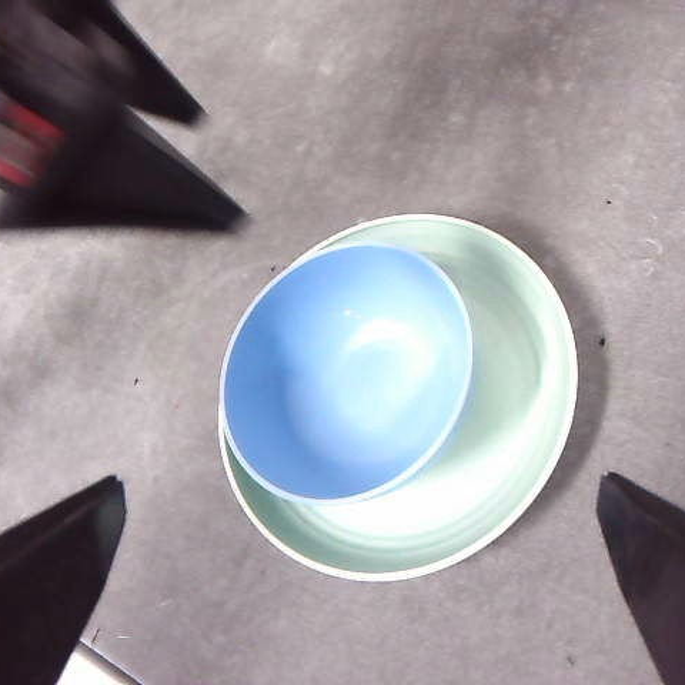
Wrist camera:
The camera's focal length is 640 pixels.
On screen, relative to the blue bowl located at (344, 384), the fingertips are lower.
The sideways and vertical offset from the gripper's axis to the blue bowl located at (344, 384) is 1.0 cm to the left and 8.5 cm down.
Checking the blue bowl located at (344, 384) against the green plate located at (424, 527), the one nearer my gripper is the green plate.
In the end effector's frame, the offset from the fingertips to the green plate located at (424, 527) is 3.1 cm to the right, 13.3 cm down and 16.5 cm forward.
